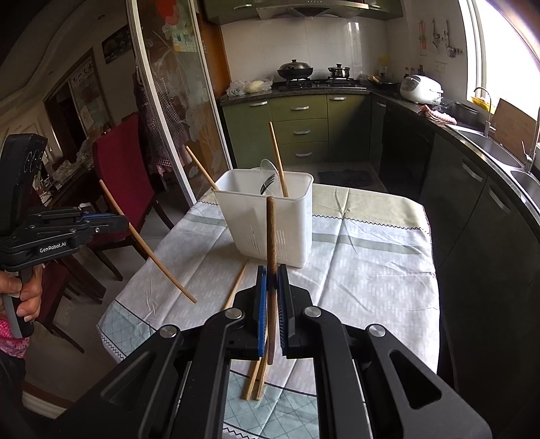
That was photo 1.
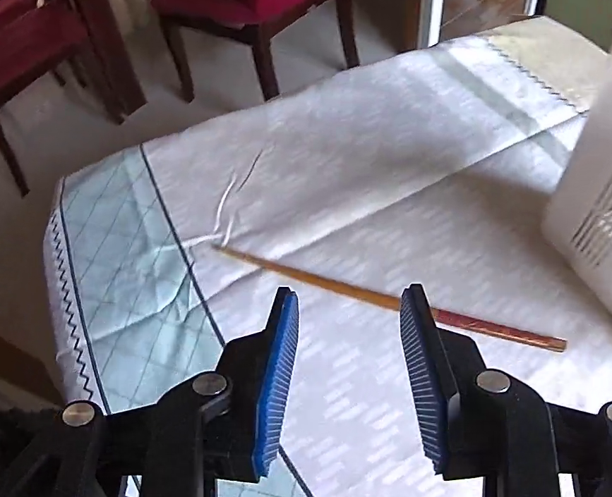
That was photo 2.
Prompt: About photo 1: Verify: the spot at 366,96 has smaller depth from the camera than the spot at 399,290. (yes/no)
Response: No

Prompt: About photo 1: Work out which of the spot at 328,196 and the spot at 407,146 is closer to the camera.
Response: That's the spot at 328,196.

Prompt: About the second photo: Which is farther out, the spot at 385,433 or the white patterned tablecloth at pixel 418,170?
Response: I'd go with the white patterned tablecloth at pixel 418,170.

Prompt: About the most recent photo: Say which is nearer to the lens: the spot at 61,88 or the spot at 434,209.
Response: Looks like the spot at 434,209.

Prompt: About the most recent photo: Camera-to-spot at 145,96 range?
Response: The camera is 156 cm from the spot at 145,96.

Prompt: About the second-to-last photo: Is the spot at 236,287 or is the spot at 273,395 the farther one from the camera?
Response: The spot at 236,287.

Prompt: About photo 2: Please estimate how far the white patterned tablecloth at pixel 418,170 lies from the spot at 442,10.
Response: They're about 80 cm apart.

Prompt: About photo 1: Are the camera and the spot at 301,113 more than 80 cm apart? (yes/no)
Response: Yes

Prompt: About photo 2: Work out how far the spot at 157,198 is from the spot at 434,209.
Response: About 20 cm, straight-line.

